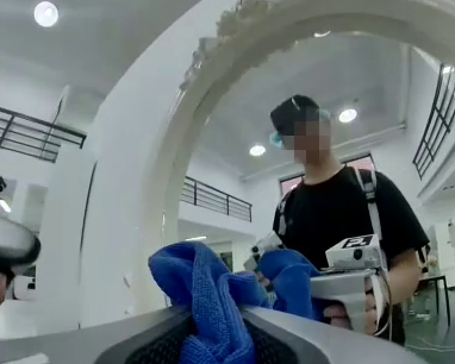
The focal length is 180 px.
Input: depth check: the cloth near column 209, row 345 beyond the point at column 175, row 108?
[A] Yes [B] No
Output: B
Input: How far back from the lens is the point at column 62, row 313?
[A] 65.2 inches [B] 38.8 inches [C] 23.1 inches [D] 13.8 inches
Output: C
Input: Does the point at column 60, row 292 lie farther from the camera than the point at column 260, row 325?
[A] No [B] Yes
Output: B
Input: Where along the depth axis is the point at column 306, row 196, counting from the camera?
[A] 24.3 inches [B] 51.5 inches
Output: A
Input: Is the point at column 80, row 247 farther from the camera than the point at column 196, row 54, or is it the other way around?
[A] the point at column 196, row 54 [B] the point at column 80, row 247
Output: B
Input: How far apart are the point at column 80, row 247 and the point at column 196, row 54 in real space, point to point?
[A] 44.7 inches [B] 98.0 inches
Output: A
